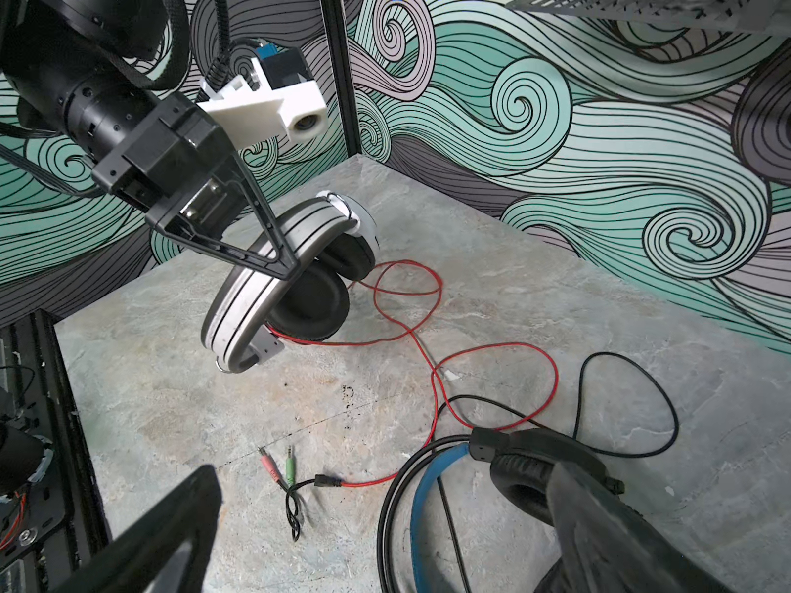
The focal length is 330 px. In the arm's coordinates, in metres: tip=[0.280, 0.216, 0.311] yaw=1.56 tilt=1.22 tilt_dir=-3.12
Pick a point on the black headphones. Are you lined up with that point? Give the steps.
Black headphones: at (329, 227)
Going straight down, the gripper lands at: (404, 583)
Gap right in the picture ≈ -0.041 m
Gap up in the picture ≈ 0.175 m
Picture right, in the arm's axes = (cos(yaw), sin(yaw)) = (cos(1.56), sin(1.56)) = (0.011, 1.000)
Picture up, in the arm's axes = (-sin(yaw), cos(yaw)) = (-1.000, 0.011)
Move = gap right × picture right + gap up × picture up = -0.041 × (0.011, 1.000) + 0.175 × (-1.000, 0.011) = (-0.175, -0.039) m
Goal = tip + move = (0.280, 0.216) + (-0.175, -0.039) = (0.105, 0.177) m
Length of the move = √((-0.175)² + (-0.039)²) = 0.179 m
Lined up (within 0.02 m)? 0.179 ≥ 0.02, so no
